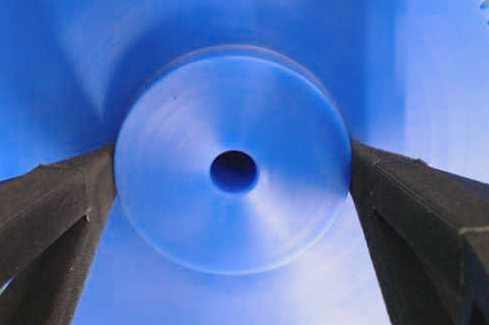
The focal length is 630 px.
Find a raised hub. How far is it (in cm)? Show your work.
Position in the image: (232, 217)
Edges: (233, 47), (233, 274)
Size in pixels = 274 - 47 = 227 px
Real size ≈ 6.2 cm
Depth = focal length * real size / size in pixels = 630 * 6.2 / 227 = 17.2 cm
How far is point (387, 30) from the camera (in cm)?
16.4
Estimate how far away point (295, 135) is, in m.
0.160
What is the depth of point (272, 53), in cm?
16.3
